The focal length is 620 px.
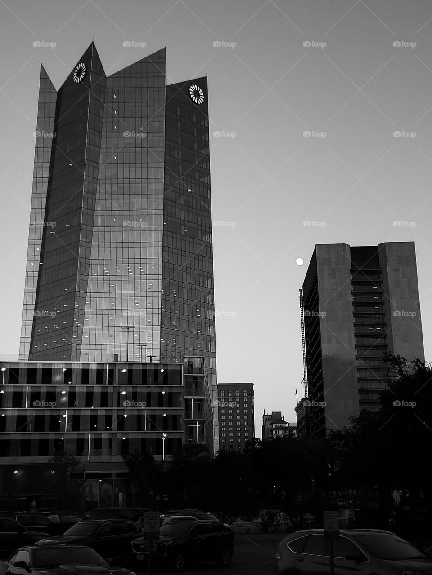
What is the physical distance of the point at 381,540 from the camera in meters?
13.5

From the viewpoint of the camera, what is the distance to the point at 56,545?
14000 mm

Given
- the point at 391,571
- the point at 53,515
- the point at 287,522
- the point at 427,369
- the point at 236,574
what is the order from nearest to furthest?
the point at 391,571
the point at 236,574
the point at 427,369
the point at 53,515
the point at 287,522

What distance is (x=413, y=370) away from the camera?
36.2 m

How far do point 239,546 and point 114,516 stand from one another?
25.6ft

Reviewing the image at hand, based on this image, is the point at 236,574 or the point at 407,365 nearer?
the point at 236,574

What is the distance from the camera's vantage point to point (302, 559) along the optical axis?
14.1 metres

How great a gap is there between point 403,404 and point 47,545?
2252 centimetres

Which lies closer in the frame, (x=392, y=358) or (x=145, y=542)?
(x=145, y=542)

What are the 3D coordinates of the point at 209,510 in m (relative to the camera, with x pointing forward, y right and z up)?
(47.84, -0.47, -17.16)

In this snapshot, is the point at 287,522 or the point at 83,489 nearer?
the point at 287,522

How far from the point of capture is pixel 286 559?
14.5 m

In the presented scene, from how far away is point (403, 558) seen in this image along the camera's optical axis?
12984 millimetres

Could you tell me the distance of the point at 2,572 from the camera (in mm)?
14641

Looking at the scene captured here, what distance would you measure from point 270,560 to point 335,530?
1222 centimetres

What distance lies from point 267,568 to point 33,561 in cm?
1074

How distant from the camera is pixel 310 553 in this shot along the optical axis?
554 inches

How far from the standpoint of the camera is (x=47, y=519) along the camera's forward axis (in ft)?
109

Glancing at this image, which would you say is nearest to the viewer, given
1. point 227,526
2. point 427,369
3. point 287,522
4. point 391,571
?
point 391,571

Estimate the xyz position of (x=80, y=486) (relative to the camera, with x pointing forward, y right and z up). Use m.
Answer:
(76.69, -16.70, -24.57)

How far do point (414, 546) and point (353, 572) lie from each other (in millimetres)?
1569

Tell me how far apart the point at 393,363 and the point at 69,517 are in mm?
21417

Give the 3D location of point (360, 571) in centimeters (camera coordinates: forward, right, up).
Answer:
(1293, 300, -591)
